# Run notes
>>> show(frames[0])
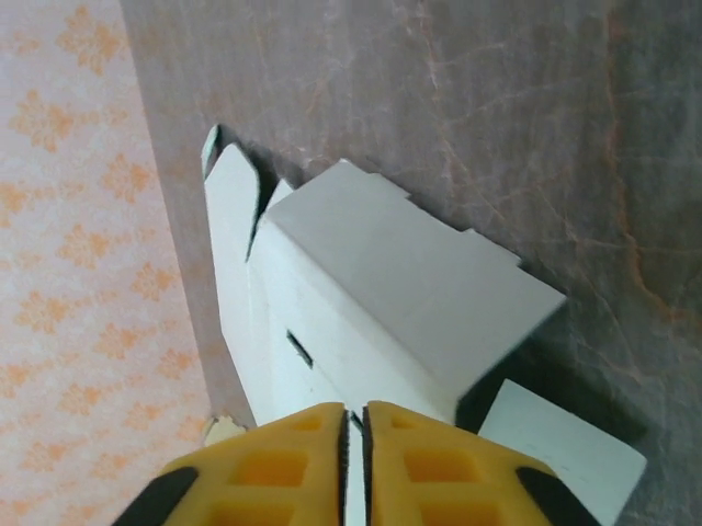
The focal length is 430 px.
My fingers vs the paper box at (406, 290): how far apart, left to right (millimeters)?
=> 14 mm right
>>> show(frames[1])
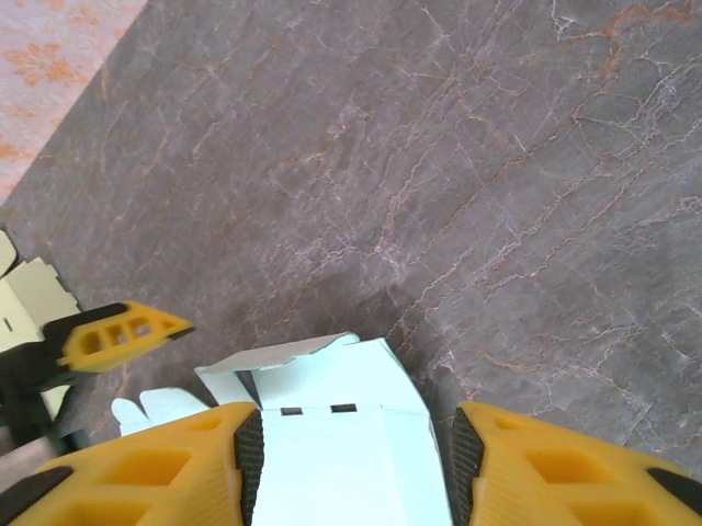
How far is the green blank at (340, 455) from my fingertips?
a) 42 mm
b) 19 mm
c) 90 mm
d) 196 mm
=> d
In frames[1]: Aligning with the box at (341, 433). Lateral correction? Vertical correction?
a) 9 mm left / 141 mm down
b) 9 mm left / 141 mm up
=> a
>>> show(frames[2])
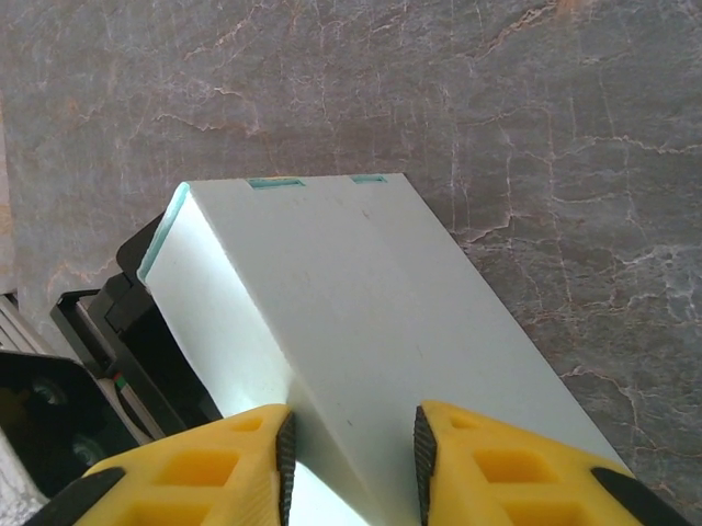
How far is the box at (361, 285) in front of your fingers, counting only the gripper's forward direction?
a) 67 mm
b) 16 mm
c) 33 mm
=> c
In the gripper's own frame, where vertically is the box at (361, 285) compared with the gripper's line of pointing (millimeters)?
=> 15 mm up
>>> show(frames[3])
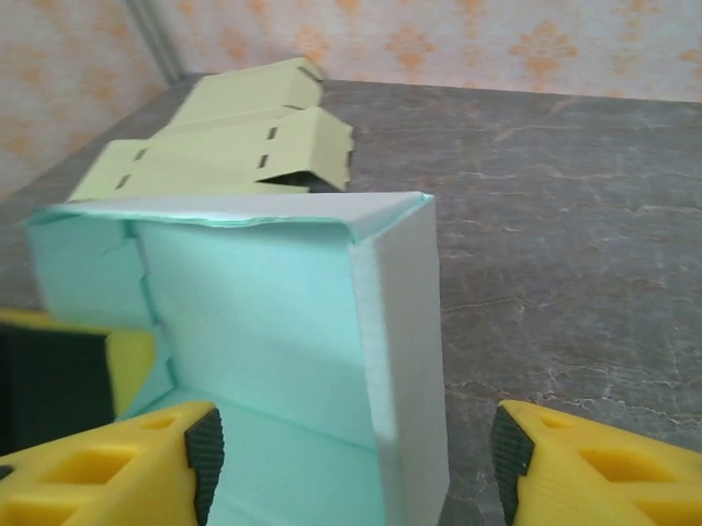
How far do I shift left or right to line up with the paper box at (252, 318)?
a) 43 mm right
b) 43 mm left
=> b
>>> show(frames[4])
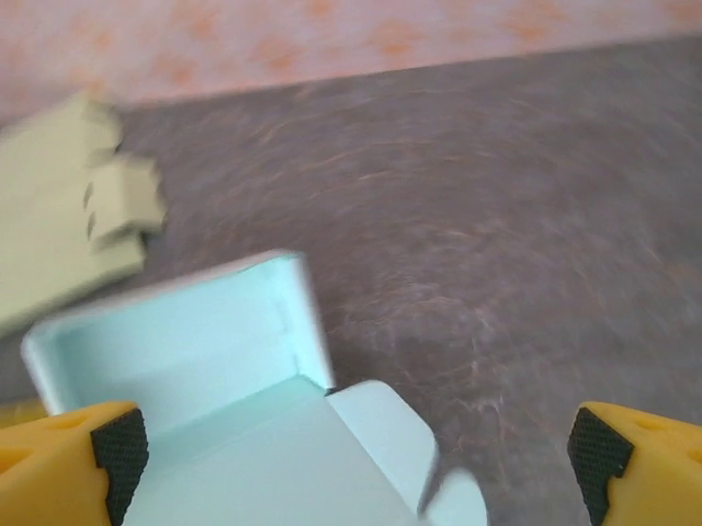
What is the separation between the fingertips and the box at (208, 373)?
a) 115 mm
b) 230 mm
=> b
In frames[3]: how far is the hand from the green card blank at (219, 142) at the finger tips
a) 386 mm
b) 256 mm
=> a
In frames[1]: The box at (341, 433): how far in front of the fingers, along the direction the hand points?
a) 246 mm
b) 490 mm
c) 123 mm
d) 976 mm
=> c
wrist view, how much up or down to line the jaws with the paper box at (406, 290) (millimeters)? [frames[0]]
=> 12 mm up
